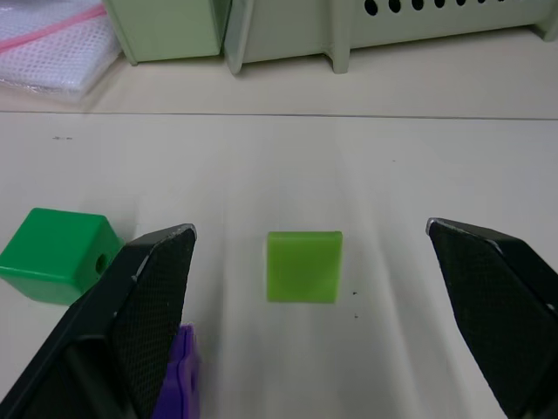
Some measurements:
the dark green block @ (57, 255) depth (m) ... 0.124
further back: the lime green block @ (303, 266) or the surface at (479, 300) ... lime green block @ (303, 266)
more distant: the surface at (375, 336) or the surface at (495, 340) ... surface at (375, 336)
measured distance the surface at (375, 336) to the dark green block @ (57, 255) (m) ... 0.127
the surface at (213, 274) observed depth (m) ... 0.157
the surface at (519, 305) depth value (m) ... 0.064
